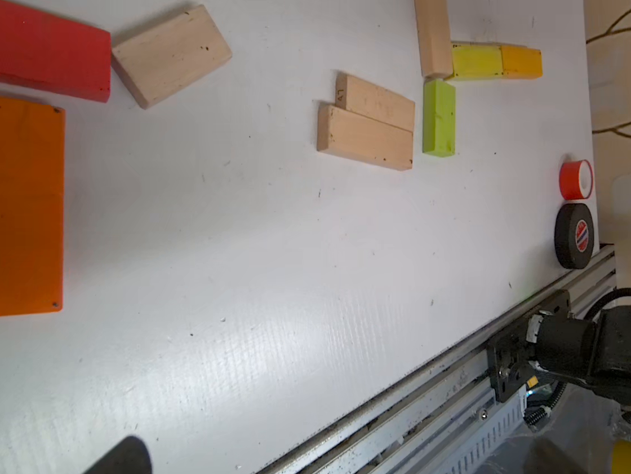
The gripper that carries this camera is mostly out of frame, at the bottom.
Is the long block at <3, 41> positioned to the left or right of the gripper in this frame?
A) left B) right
A) left

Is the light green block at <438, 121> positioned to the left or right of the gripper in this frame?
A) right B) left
A) right

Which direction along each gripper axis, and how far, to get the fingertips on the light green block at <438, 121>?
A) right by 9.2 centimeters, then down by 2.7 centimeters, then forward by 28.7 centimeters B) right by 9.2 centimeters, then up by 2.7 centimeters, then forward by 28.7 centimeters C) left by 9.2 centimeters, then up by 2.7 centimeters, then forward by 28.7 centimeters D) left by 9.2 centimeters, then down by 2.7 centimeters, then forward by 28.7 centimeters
B) right by 9.2 centimeters, then up by 2.7 centimeters, then forward by 28.7 centimeters

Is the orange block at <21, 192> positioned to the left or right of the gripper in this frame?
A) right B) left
B) left

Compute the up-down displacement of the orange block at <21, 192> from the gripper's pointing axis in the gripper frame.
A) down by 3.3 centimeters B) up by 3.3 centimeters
B) up by 3.3 centimeters

